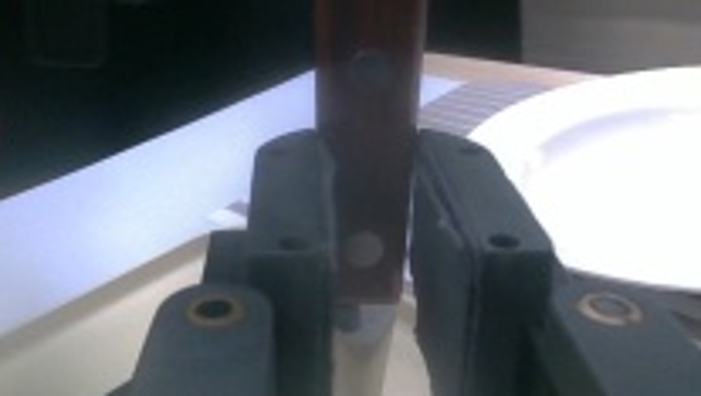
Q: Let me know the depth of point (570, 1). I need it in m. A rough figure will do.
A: About 1.66 metres
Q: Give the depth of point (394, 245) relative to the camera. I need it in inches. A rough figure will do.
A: About 4 inches
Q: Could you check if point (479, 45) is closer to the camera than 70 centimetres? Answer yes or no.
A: No
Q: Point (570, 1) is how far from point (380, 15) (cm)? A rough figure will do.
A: About 170 centimetres
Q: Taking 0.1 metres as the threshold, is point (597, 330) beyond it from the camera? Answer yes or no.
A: No
